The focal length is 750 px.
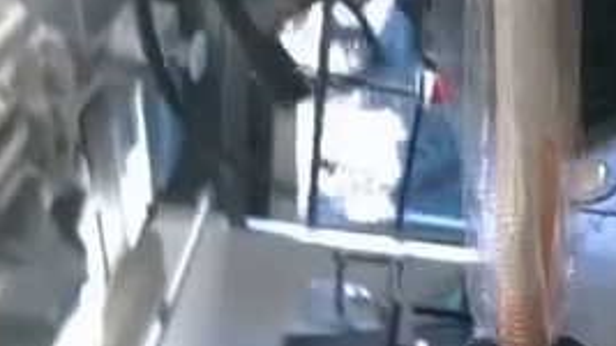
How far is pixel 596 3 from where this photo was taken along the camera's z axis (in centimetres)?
21.8

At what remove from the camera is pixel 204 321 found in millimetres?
4315

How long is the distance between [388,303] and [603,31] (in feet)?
13.574

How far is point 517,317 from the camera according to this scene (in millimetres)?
95

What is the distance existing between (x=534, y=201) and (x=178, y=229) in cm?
457.2

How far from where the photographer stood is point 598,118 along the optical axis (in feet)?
0.717

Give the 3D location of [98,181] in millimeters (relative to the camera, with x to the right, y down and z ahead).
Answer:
(-1190, 60, 4707)

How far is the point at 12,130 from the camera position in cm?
402.3

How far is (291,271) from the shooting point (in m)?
4.405

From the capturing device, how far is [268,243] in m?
4.498

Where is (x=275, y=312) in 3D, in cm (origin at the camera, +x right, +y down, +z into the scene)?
(-17.0, 79.3, 430.7)

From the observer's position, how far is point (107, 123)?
189.04 inches

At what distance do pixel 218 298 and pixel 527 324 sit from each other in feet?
14.326

